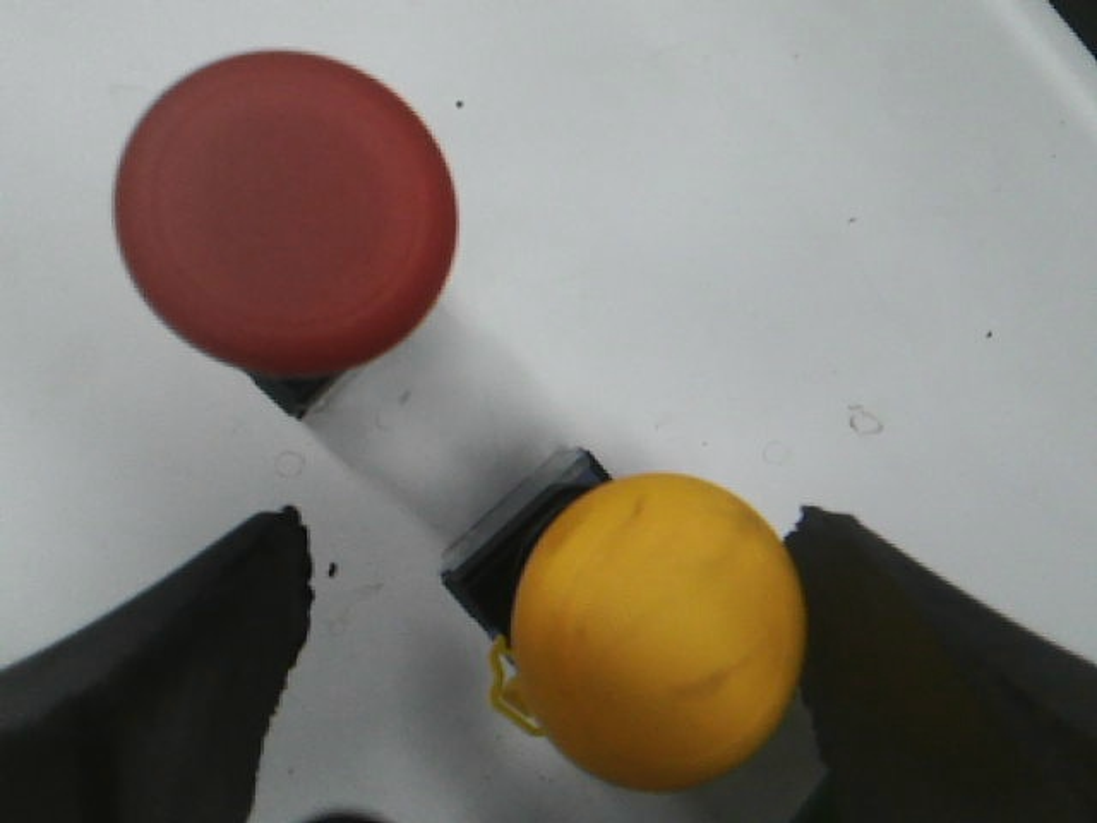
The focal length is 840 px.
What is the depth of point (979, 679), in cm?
7.6
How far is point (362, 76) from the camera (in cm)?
10.2
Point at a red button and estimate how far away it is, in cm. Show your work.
Location: (287, 204)
Edges: (214, 355), (357, 70)
Size in the image = sqrt((357 - 214)^2 + (355 - 70)^2) = 319 px
True size ≈ 3.8 cm
Depth = focal length * true size / size in the image = 840 * 3.8 / 319 = 10.0 cm
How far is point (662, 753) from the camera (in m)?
0.102
